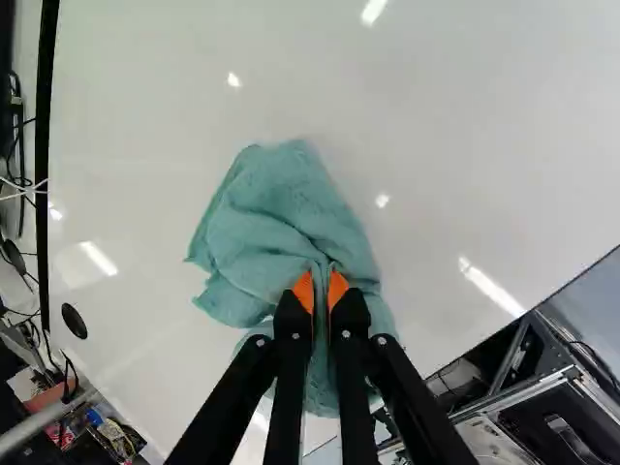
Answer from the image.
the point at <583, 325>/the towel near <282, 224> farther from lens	The point at <583, 325>
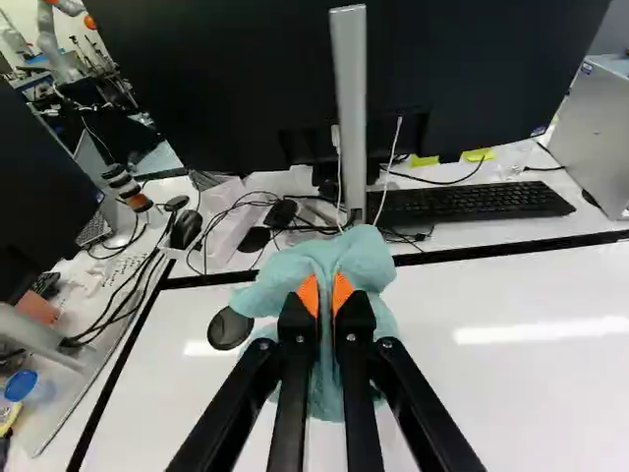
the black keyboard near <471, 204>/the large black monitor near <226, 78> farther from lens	The black keyboard
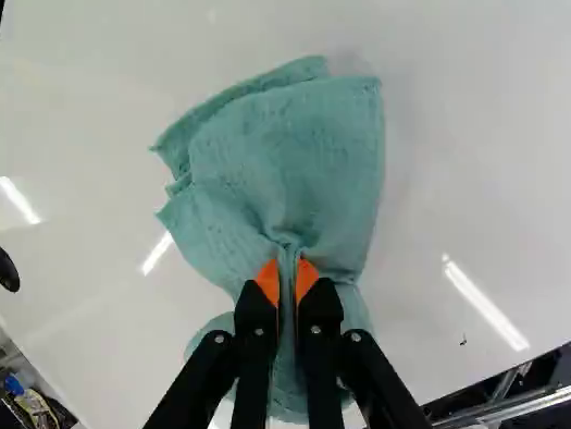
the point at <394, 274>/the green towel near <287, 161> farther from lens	The point at <394, 274>
